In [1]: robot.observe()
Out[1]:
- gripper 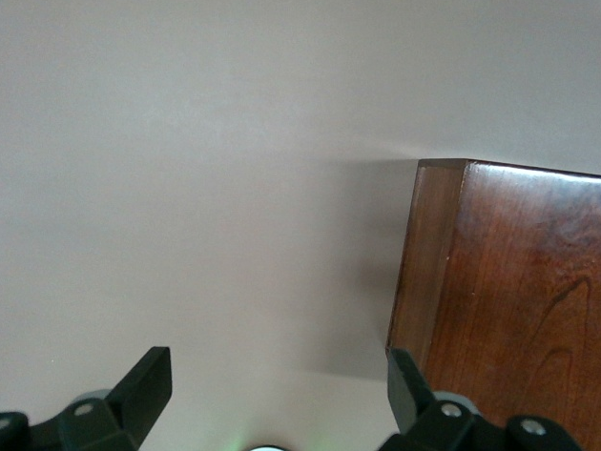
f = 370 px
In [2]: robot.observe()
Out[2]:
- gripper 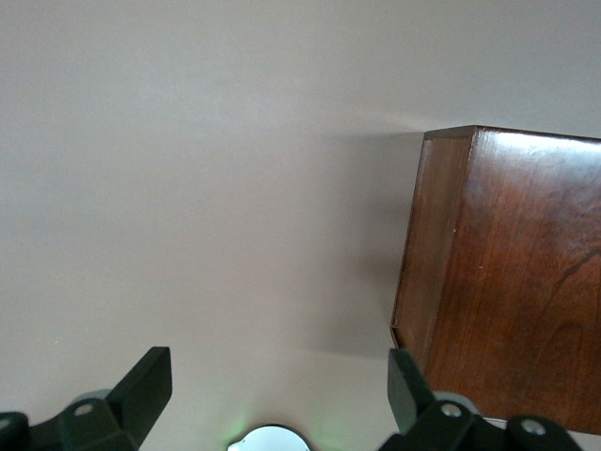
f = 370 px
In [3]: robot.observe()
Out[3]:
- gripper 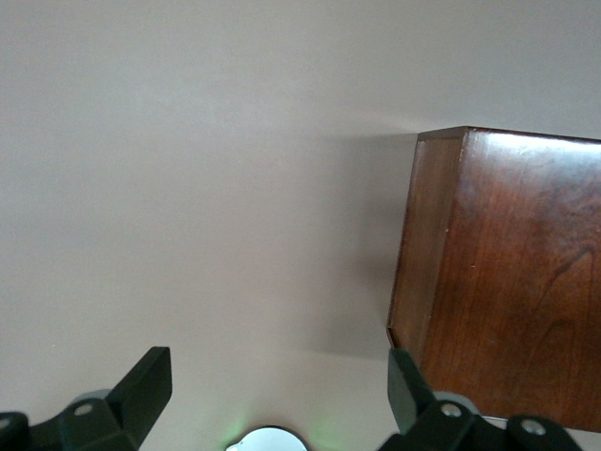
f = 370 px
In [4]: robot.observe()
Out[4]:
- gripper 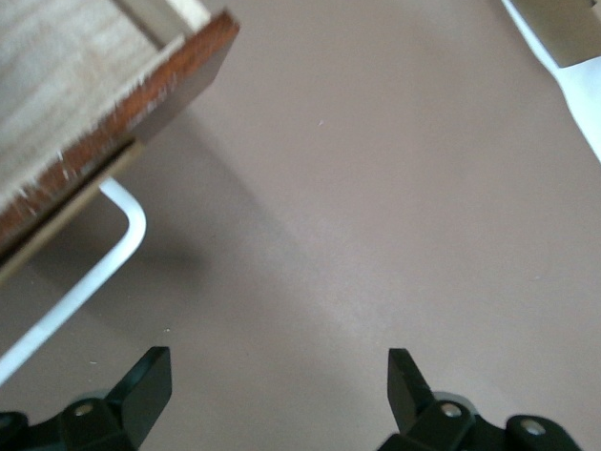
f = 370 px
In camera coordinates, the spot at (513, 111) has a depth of 17.1 inches.
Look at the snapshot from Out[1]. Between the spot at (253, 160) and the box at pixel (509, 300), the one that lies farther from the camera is the spot at (253, 160).
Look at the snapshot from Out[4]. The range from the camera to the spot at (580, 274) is 18.9 inches.
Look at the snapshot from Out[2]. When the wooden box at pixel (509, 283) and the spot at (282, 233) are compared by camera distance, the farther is the spot at (282, 233).
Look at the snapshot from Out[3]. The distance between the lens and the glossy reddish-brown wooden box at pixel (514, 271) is 16.3 inches.
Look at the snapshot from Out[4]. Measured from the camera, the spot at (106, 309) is 12.1 inches away.
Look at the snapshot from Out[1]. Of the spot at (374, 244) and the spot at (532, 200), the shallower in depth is the spot at (532, 200).
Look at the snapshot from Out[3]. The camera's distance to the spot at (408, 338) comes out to 20.4 inches.
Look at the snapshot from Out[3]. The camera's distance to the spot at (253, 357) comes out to 27.3 inches.
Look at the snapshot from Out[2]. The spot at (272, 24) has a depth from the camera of 22.5 inches.
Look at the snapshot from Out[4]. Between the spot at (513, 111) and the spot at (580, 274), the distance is 9.4 inches.
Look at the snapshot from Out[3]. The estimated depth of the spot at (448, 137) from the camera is 17.5 inches.
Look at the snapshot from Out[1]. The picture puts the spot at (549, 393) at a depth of 17.4 inches.
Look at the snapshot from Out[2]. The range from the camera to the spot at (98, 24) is 23.3 inches.
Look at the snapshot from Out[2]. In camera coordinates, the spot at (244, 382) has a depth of 27.8 inches.
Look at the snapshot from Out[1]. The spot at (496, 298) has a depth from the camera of 16.8 inches.
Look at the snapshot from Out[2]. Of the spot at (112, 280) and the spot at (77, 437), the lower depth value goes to the spot at (77, 437).
